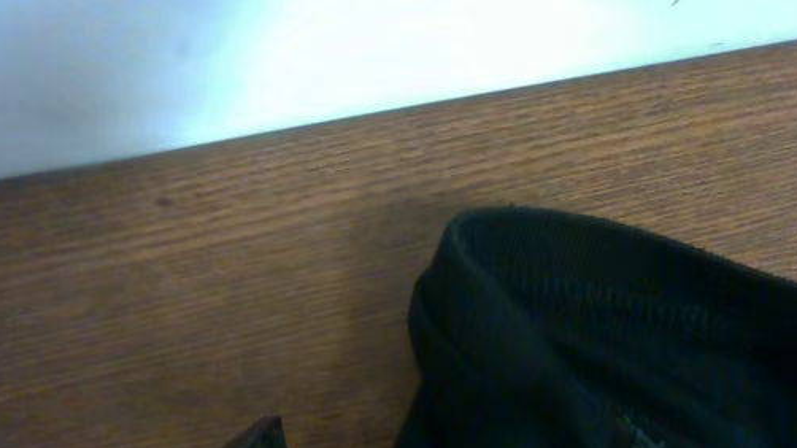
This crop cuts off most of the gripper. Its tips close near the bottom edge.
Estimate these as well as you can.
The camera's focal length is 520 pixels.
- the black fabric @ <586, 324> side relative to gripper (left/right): Right
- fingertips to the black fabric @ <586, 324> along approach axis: 28 millimeters
